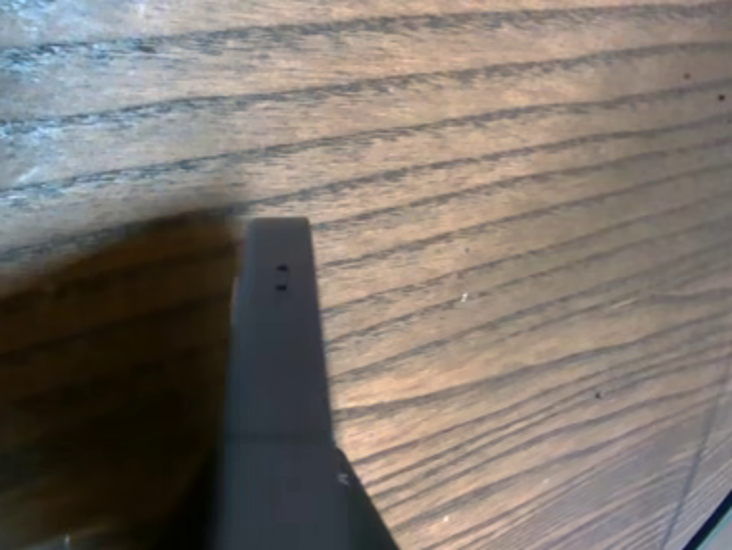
**Question:** closest to cam between the spot at pixel column 550, row 539 and the spot at pixel column 502, row 372?
**Answer:** spot at pixel column 502, row 372

**Question:** Is the distance from the camera to the spot at pixel column 387, row 95 smaller than the distance from the camera to the spot at pixel column 467, row 302? Yes or no?
**Answer:** yes

**Question:** Which has more distance from the camera: the spot at pixel column 671, row 316 or the spot at pixel column 606, row 118?
**Answer:** spot at pixel column 671, row 316

**Question:** Depth reading at the spot at pixel column 669, row 433 in cm?
**Answer:** 22.8

**Question:** Measure the straight-line distance from the spot at pixel column 606, row 118 to the spot at pixel column 669, row 433. Answer in cm.
**Answer:** 13.1

**Question:** How far off is the spot at pixel column 502, row 372 from the spot at pixel column 387, row 95 in cm?
**Answer:** 7.4

**Question:** distance from the spot at pixel column 467, row 302 to the spot at pixel column 671, row 316 in cm?
**Answer:** 9.9

